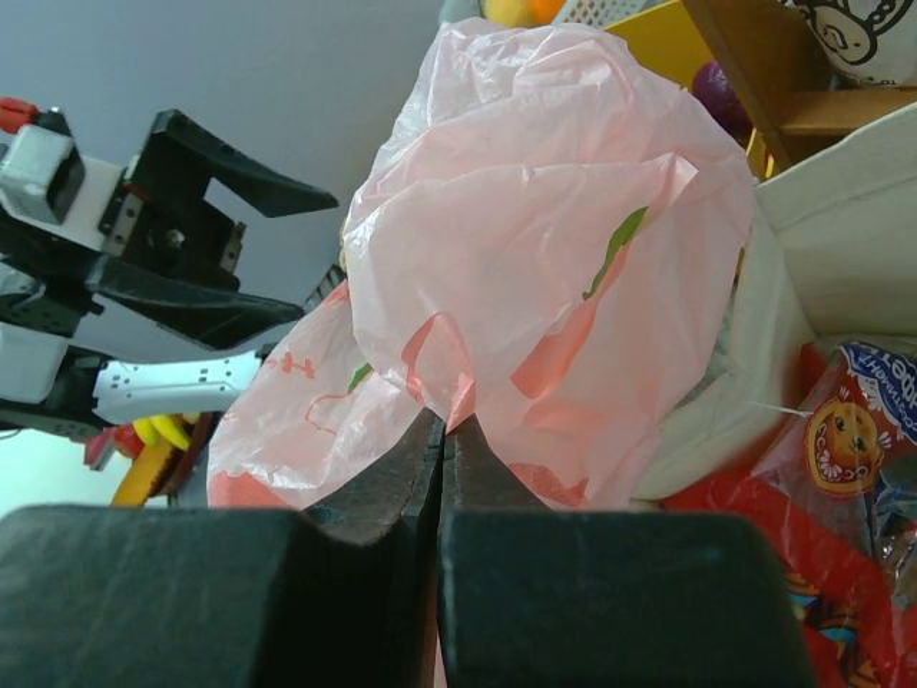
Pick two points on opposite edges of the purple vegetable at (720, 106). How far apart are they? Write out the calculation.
Actual size ≈ 6.6 cm
Edges: (700, 69), (740, 140)
Apparent size = sqrt((740 - 700)^2 + (140 - 69)^2) = 81 px
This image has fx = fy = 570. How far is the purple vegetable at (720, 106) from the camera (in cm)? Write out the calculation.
Distance from the camera = focal length * actual size / apparent size = 570 * 6.6 / 81 = 46.4 cm
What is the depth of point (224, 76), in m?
0.711
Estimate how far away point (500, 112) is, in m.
0.156
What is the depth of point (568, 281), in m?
0.138
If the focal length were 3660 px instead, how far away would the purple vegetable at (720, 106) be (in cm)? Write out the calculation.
Distance from the camera = focal length * actual size / apparent size = 3660 * 6.6 / 81 = 298.2 cm
